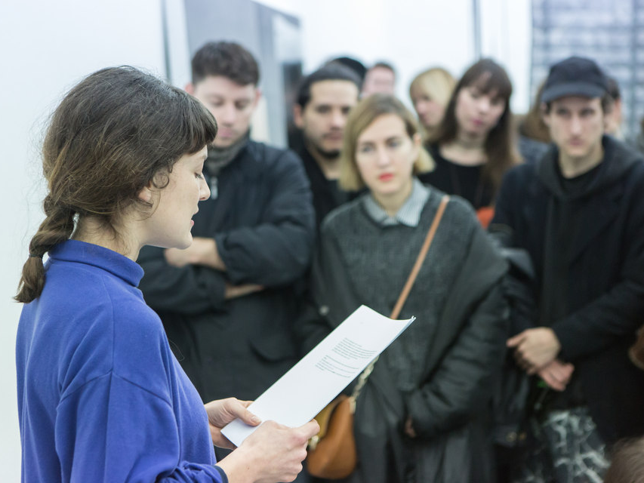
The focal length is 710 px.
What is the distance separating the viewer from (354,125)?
9.22ft

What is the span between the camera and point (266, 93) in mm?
3974

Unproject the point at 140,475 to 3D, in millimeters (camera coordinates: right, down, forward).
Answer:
(-261, 337, 1013)

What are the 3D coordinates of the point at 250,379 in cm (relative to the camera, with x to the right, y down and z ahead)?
(-25, 49, 249)

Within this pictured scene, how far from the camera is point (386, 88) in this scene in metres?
5.11

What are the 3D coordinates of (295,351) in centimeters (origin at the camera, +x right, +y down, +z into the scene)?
(-10, 41, 262)

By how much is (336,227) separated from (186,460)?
5.36 feet

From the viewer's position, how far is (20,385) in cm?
126

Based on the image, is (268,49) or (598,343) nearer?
(598,343)

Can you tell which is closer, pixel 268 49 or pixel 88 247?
pixel 88 247

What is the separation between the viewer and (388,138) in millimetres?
2743

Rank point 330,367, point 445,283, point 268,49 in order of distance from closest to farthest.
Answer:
point 330,367 → point 445,283 → point 268,49

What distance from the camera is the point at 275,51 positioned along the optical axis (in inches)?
161

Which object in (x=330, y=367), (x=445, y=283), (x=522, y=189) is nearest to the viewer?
(x=330, y=367)

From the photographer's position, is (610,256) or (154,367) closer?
(154,367)

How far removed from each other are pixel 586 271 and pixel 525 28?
4.96 meters

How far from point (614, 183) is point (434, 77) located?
75.5 inches

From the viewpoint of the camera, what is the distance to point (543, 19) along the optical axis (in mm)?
6931

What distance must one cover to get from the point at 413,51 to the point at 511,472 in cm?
494

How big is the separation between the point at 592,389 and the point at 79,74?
2.16 meters

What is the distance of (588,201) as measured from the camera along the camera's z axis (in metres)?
2.79

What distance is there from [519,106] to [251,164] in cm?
521

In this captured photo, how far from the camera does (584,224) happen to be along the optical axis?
2767 millimetres
